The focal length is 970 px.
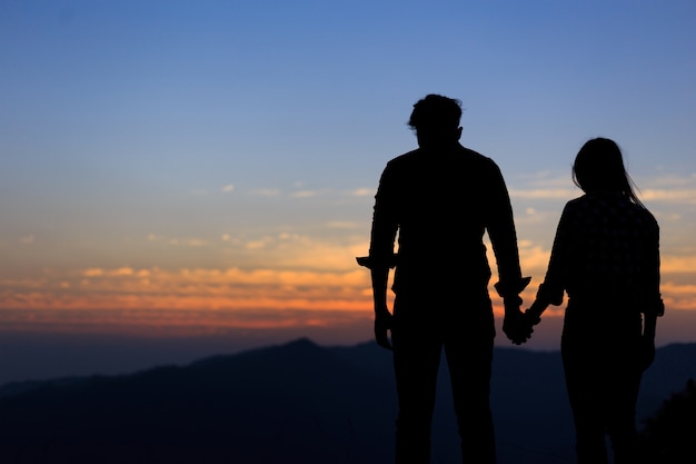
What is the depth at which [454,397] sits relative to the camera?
22.4ft

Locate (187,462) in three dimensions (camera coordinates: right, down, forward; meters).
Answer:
(-1.75, 2.51, 10.61)

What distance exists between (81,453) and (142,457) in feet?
2.80

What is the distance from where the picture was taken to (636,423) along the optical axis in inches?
271

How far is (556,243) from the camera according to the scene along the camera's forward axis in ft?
23.0

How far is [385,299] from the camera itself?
7.02 metres

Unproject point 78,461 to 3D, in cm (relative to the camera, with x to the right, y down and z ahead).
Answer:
(-383, 325, 1381)

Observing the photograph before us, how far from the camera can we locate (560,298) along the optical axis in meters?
6.99

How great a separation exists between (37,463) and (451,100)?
7.52 metres

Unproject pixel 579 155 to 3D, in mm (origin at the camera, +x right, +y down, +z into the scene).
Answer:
(1685, -558, 7066)

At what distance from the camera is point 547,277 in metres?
7.01

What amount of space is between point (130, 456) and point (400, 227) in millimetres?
7209

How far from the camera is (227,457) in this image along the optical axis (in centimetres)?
1199

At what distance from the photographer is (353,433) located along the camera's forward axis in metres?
10.7

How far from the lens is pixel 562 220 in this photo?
22.9 feet
